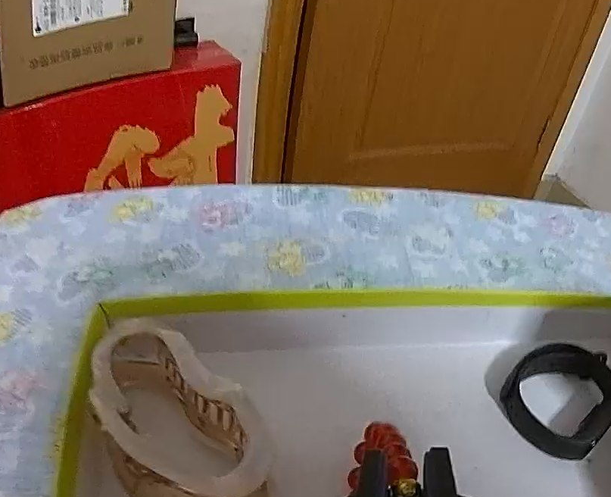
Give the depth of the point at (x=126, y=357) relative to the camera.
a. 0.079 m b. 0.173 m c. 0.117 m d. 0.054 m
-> b
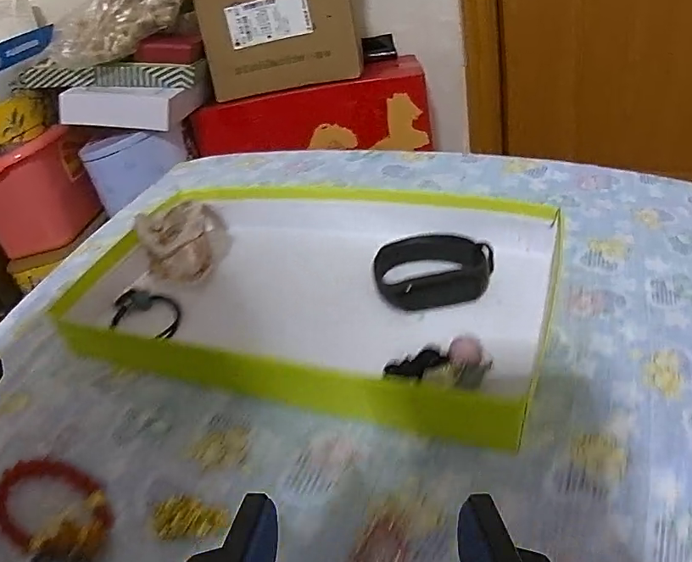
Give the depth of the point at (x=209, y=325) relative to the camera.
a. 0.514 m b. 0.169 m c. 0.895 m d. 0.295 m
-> d
